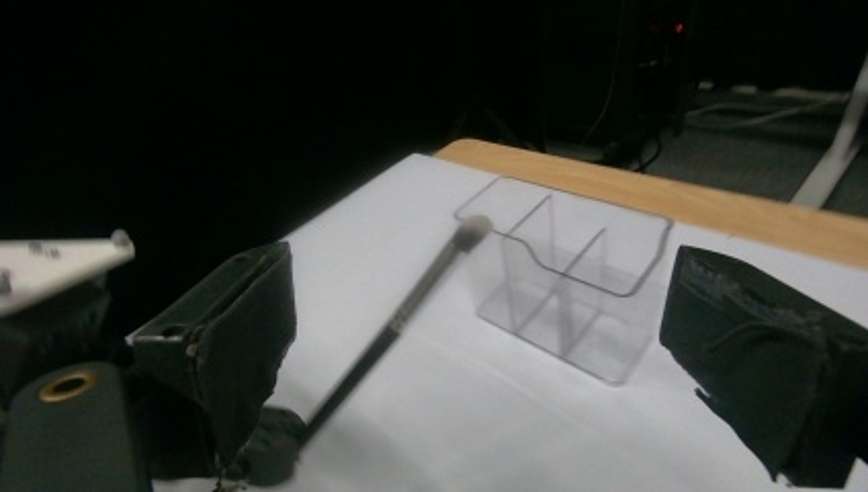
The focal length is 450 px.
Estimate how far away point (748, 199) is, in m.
0.45
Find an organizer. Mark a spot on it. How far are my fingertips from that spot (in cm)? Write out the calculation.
Where the fingertips would meet: at (468, 271), depth ≈ 11.2 cm
Organizer: at (592, 263), depth ≈ 29.7 cm
Ahead = object depth − fingertip depth = 29.7 − 11.2 = 18.5 cm
Right of the fingertips ≈ 9.8 cm
Down from the fingertips ≈ 0.5 cm
Distance = √(ahead² + right² + down²) = √(18.5² + 9.8² + 0.5²) = 20.9 cm
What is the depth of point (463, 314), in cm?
37.4
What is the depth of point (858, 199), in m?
1.28
